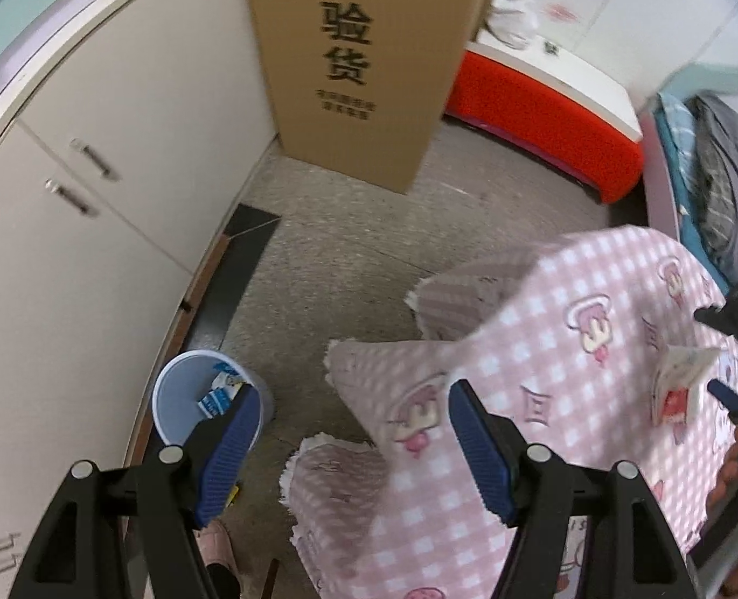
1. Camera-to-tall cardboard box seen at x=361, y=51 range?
0.544 meters
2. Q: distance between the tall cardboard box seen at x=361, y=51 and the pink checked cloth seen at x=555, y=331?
0.649 meters
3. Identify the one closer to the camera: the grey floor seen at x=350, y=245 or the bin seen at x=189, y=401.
The bin
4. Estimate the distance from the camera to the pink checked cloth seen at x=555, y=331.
0.201 meters
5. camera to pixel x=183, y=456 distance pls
0.068 meters
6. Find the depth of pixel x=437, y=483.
0.172 meters
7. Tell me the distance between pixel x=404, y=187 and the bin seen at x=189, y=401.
0.861 meters
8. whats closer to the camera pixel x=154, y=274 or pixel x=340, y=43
Pixel x=340, y=43
